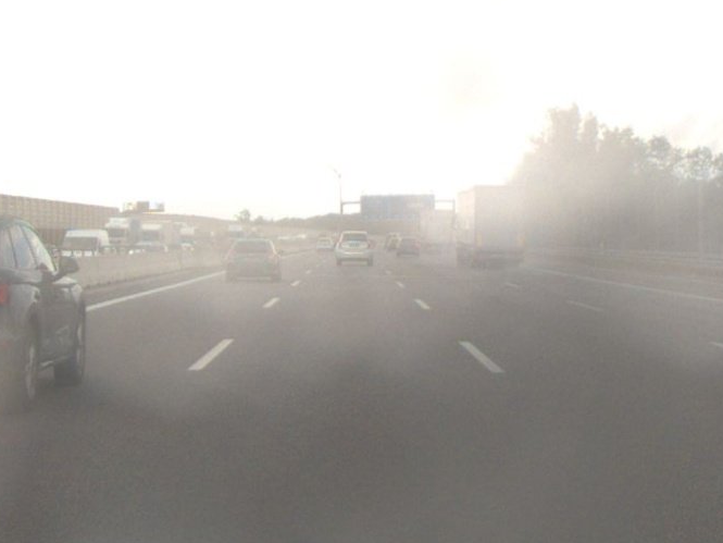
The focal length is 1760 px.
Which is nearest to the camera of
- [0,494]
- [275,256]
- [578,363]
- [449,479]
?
[0,494]

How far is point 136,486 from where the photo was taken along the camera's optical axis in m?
10.7

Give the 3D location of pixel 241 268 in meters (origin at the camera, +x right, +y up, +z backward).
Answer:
(-3.89, 0.10, -57.39)

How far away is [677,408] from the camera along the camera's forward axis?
51.7 ft

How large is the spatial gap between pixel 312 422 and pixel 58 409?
2.54 m

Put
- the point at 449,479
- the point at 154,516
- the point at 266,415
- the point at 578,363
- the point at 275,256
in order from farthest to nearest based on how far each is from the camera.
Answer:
the point at 275,256, the point at 578,363, the point at 266,415, the point at 449,479, the point at 154,516

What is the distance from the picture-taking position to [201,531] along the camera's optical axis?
8967 millimetres

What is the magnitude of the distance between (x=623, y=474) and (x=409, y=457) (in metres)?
1.63

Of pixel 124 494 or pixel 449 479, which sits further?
pixel 449 479

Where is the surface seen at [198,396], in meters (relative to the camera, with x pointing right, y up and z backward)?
(-1.56, -1.13, -16.78)

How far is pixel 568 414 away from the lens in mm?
15173

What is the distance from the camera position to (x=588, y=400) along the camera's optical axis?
53.3 ft

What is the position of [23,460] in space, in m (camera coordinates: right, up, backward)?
(-2.32, -1.23, -12.13)

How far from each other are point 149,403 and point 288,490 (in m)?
5.78

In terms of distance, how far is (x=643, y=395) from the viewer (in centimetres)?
1711

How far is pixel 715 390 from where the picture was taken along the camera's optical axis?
57.8ft

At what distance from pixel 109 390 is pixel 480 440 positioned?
5.37 metres

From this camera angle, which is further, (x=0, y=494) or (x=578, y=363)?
(x=578, y=363)

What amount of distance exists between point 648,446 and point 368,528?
4.24 metres

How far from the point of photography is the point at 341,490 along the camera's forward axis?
10485 millimetres

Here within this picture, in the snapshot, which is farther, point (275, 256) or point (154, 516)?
point (275, 256)

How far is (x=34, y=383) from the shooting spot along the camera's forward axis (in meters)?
15.9

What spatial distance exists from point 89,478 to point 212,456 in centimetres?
141
